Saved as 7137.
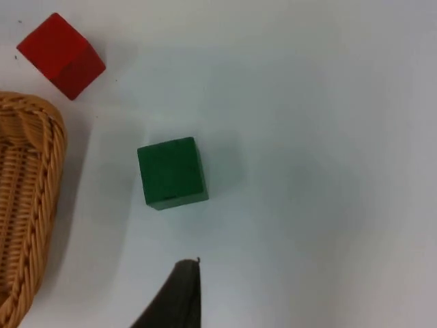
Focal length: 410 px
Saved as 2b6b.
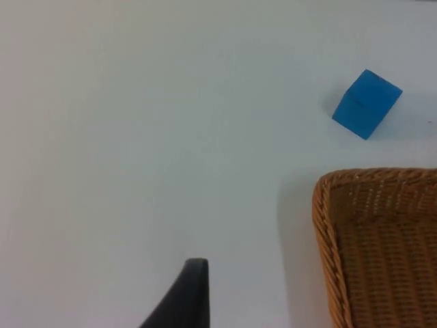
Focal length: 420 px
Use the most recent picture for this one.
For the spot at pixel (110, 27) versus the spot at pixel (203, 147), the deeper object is the spot at pixel (110, 27).
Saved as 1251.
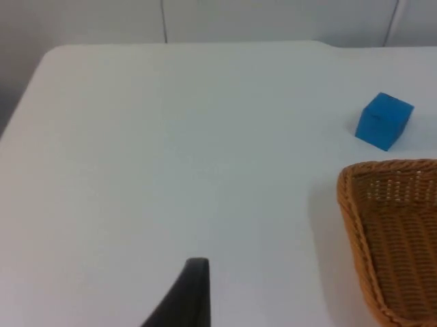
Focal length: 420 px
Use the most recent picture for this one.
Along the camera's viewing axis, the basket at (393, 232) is 18 inches out.
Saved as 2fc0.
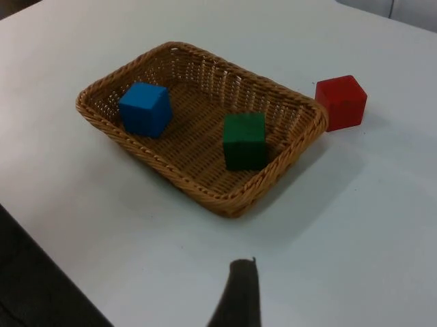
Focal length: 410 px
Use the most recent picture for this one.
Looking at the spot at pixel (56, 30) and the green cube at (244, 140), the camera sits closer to the green cube at (244, 140).
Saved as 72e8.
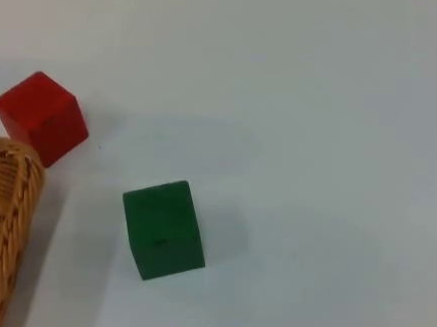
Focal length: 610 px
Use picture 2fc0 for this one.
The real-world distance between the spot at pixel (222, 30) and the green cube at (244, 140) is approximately 14 inches.
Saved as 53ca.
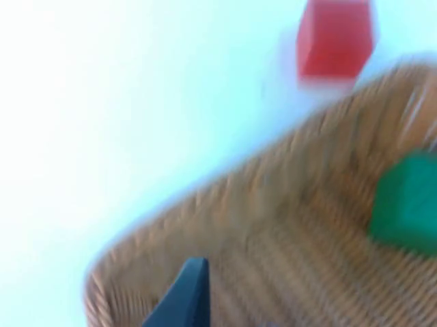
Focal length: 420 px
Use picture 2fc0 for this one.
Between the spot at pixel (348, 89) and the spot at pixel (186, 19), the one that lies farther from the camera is the spot at pixel (186, 19).
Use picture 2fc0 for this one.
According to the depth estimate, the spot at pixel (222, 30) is 30 inches from the camera.
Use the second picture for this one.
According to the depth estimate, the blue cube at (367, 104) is 18 inches from the camera.
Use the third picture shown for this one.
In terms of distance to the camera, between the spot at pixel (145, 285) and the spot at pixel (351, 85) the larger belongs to the spot at pixel (351, 85).
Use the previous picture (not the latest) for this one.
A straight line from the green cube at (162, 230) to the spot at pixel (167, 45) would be 10 inches long.
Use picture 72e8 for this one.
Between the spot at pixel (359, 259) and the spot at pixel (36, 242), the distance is 10 inches.
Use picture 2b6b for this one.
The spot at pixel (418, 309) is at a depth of 15 inches.
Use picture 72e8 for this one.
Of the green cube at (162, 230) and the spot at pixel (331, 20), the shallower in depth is the green cube at (162, 230).
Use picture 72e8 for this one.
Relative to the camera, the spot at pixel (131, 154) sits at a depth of 21 inches.
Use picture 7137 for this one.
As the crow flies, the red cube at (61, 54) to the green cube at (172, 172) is 6 inches.
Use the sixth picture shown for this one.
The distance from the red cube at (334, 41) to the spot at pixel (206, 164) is 5 inches.
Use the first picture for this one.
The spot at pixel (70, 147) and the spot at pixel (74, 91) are 2 inches apart.
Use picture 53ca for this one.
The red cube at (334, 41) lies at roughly 12 inches from the camera.
